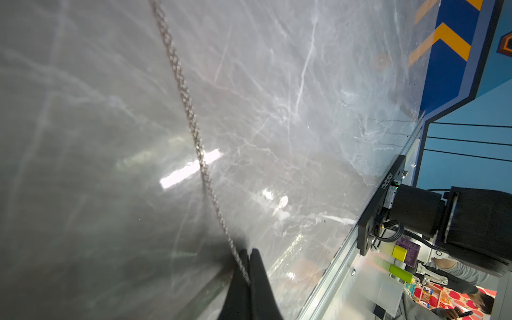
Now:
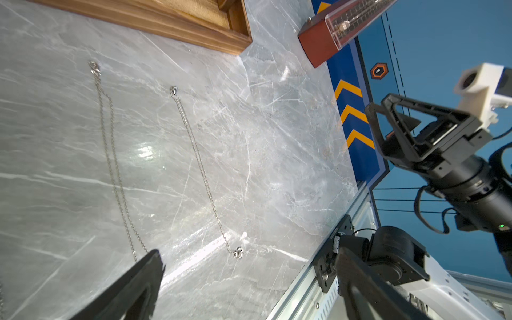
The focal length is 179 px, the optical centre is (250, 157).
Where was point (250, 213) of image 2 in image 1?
[300, 154]
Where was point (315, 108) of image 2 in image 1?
out of view
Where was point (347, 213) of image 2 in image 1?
[401, 153]
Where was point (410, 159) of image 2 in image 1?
out of view
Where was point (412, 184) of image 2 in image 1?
[504, 120]
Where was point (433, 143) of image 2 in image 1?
out of view
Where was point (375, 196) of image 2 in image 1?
[429, 132]
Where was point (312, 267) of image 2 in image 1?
[357, 228]
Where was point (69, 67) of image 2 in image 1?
out of view
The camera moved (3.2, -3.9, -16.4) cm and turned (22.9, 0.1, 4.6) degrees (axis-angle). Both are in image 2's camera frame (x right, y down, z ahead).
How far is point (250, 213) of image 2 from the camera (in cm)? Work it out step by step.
In image 1: (300, 154)
Lens distortion: small
Without the rotation = (300, 154) rotated by (-22.9, -0.1, -4.6) degrees = (306, 224)
Shift in x = 306 - 250 = 56 px
Pixels from centre = 306 - 250 = 56 px
Depth = (focal length · move right - pixels from centre · move ahead) / shift = (179 · 3.2 - 56 · (-16.4)) / 56 = (572.8 - (-918.4)) / 56 = 1491.2 / 56 = 26.6 cm
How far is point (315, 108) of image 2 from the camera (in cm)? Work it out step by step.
In image 1: out of view, so can't triangulate
Estimated depth ≈ 45.6 cm
